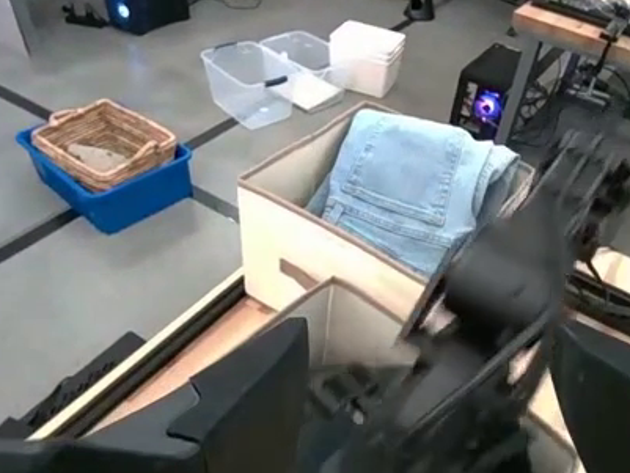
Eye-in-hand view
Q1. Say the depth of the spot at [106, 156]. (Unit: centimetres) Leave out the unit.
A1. 213.3

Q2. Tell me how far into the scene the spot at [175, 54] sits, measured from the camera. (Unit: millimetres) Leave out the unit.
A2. 3177

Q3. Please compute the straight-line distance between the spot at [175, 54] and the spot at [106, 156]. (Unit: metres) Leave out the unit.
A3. 1.292

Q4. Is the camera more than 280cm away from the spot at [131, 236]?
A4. no

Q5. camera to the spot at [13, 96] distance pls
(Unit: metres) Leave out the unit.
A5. 2.757

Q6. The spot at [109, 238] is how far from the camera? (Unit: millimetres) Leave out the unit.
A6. 2009

